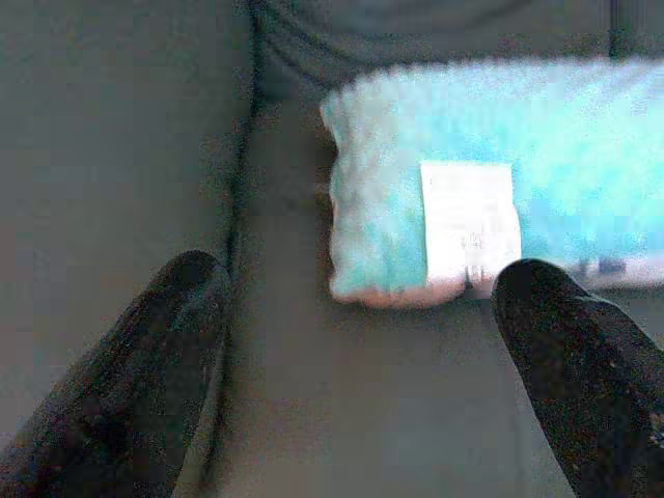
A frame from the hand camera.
Prompt: Please say which way the pillow @ (537, 153) must be moved horizontally for it to be centred in this photo. Format: JSON
Response: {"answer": "left"}

Prompt: Which way must the white tag move to be centred horizontally in the photo, right or left? Format: JSON
Response: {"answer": "left"}

Prompt: Given a 8 centimetres finger opening, is the white tag too wide? Format: JSON
Response: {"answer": false}

